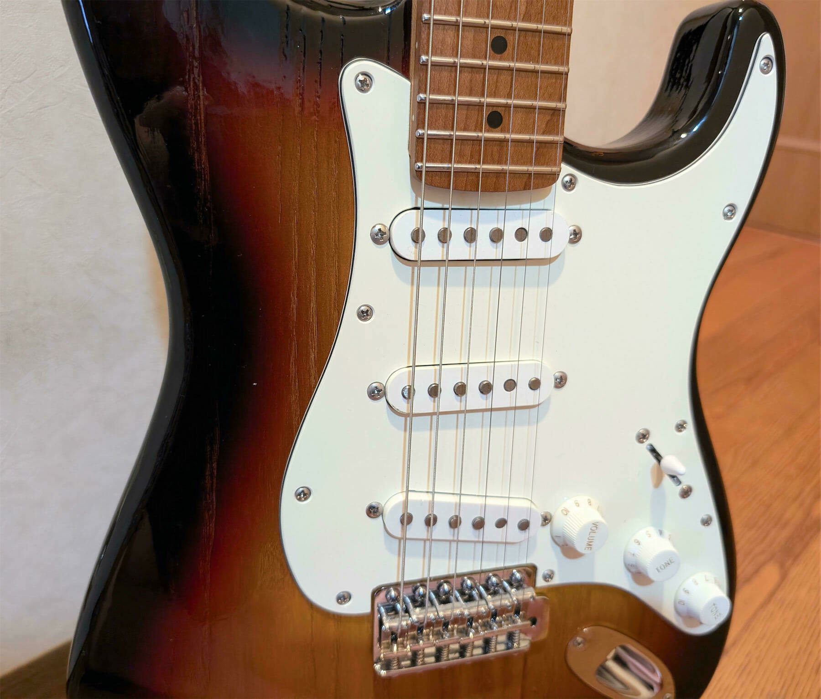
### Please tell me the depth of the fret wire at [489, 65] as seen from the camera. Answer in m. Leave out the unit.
0.327

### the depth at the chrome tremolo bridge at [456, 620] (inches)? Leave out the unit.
14.9

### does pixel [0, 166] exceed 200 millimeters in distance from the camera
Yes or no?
yes

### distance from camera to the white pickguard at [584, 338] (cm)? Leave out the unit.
37.3

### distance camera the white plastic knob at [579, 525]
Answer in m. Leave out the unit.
0.377

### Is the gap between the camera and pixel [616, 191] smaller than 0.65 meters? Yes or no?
yes

